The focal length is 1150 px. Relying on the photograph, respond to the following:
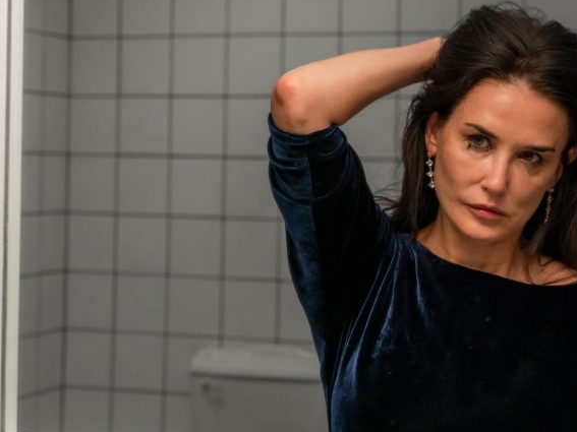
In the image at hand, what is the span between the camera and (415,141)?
93 cm

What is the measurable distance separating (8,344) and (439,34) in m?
0.48

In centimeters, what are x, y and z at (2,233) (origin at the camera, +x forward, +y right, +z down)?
(105, -26, 2)

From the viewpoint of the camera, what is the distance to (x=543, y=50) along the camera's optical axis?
90 centimetres

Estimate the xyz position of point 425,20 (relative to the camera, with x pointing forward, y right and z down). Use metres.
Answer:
(0.92, 0.11, -0.16)

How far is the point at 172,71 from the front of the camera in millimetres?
991

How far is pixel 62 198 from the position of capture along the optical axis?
1.03 m

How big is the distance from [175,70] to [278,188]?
0.14 m

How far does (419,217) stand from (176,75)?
242 millimetres

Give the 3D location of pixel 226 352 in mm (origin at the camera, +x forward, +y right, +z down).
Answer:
(988, -53, 116)

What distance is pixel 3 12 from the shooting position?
1034 millimetres

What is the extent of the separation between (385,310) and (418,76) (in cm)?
19

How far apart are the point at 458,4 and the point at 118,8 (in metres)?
0.30

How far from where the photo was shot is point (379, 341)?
0.96 m

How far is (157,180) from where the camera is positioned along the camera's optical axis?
1001 mm

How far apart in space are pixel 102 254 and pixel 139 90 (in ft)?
0.49

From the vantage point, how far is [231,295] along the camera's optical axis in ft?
3.24

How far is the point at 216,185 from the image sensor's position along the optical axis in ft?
3.23
